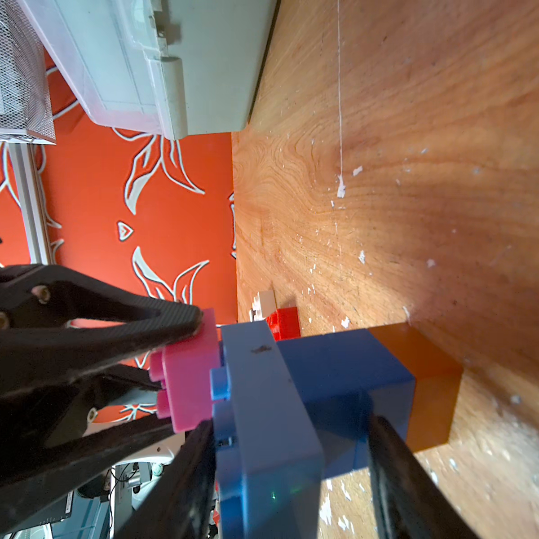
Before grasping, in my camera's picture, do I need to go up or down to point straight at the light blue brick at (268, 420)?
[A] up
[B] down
A

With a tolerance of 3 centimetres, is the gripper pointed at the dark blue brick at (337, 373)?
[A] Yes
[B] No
A

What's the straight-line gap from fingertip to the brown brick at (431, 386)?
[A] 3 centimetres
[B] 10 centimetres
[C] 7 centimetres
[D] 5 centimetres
D

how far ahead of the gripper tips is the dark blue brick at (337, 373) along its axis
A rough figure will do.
1 centimetre.

